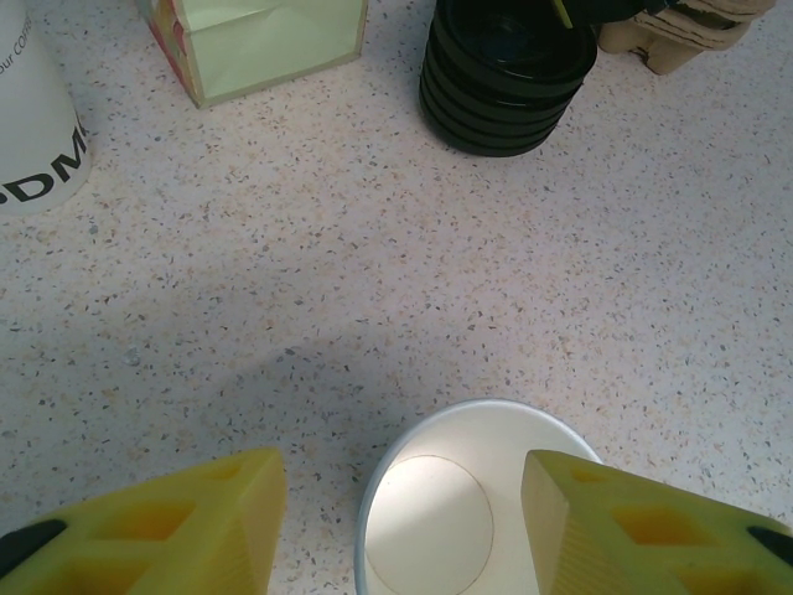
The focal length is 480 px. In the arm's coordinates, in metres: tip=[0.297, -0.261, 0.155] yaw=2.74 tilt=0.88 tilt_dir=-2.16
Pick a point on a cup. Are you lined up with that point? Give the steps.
Cup: at (45, 158)
Spot straight below the gripper: (336, 486)
Gap right in the picture ≈ -0.140 m
Gap up in the picture ≈ 0.133 m
Picture right, in the arm's axes = (cos(yaw), sin(yaw)) = (cos(2.74), sin(2.74)) = (-0.920, 0.391)
Picture up, in the arm's axes = (-sin(yaw), cos(yaw)) = (-0.391, -0.920)
Move = gap right · picture right + gap up · picture up = -0.140 · (-0.920, 0.391) + 0.133 · (-0.391, -0.920) = (0.077, -0.177) m
New position = tip + move = (0.297, -0.261) + (0.077, -0.177) = (0.374, -0.438) m
Length of the move = √(0.077² + (-0.177)²) = 0.193 m
Lined up (within 0.02 m)? 0.193 ≥ 0.02, so no
